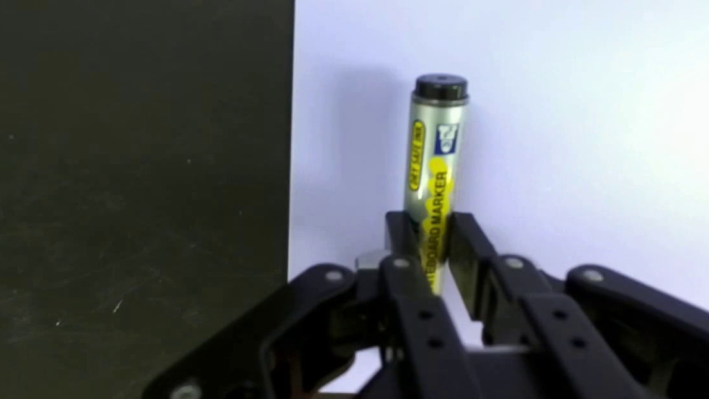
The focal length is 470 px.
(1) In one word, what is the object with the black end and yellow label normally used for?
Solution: Writing
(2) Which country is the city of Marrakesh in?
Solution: Marrakesh is in Morocco.
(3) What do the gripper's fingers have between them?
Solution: A whiteboard marker
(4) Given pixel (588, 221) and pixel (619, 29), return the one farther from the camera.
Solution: Pixel (588, 221)
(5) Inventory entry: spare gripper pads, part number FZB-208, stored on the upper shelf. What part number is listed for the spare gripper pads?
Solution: FZB-208
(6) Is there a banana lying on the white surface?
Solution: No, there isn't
